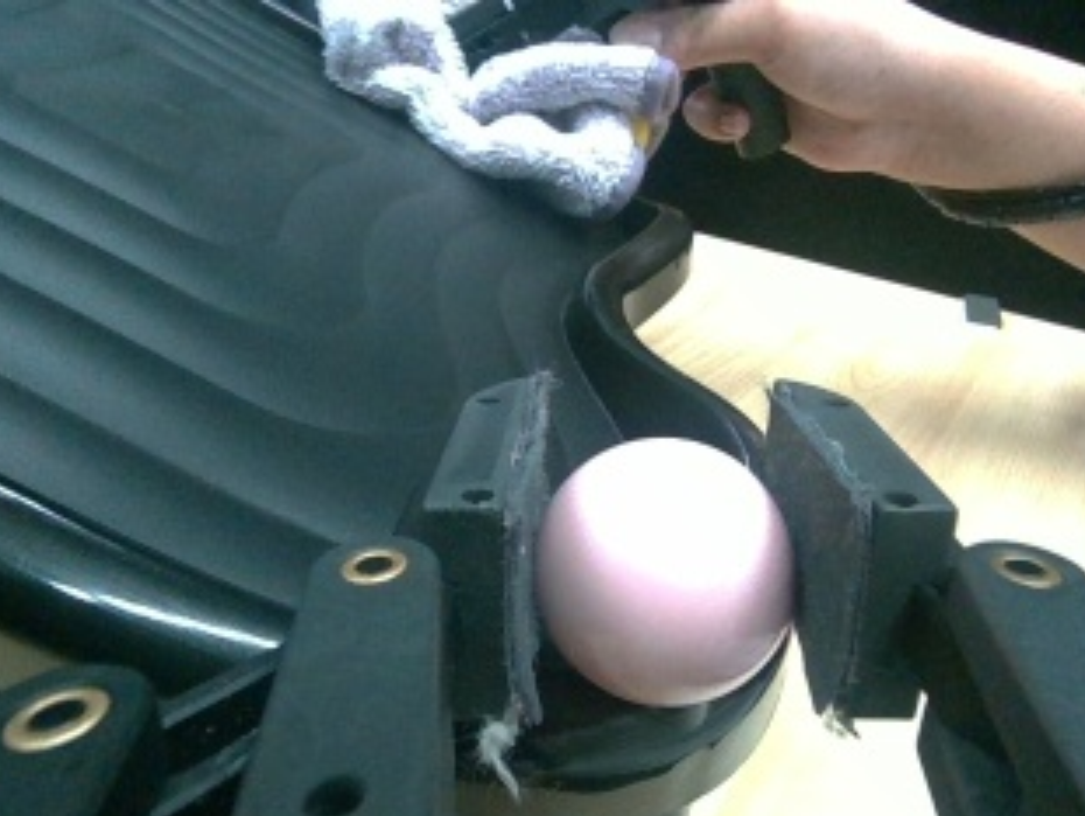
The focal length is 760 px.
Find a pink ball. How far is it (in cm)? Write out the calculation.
Location: (659, 569)
Edge pixels: (665, 439), (665, 705)
Size in the image = 705 - 439 = 266 px
True size ~ 3.2 cm
Distance = focal length * true size / size in the image = 760 * 3.2 / 266 = 9.1 cm
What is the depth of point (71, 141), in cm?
23.2
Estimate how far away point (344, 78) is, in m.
0.296
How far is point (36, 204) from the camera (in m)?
0.209
